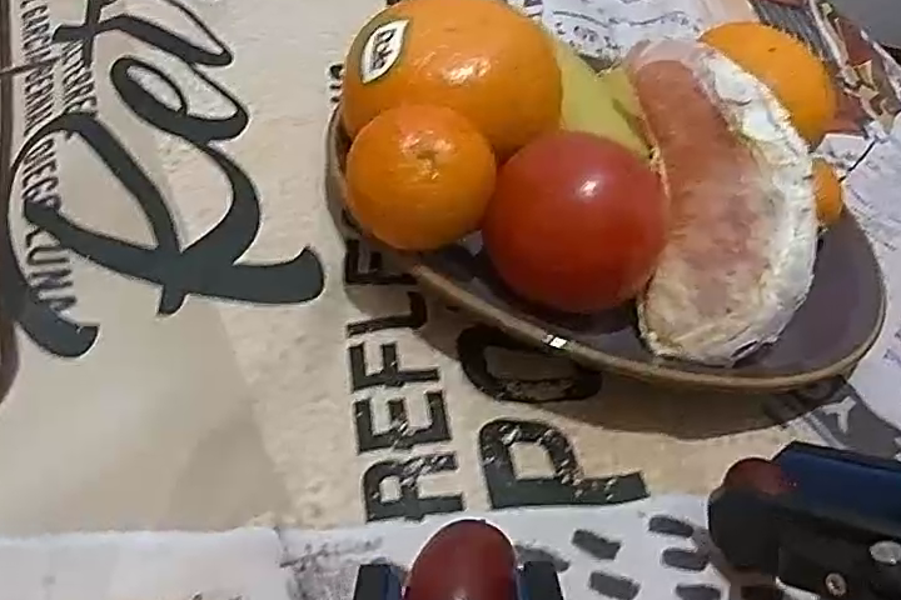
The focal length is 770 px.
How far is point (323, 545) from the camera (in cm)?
16.8
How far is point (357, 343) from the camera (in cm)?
20.4
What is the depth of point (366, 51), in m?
0.20
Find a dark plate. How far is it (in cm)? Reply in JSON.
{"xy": [839, 323], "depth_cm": 22.4}
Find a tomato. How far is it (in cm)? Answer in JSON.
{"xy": [575, 226], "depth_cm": 18.2}
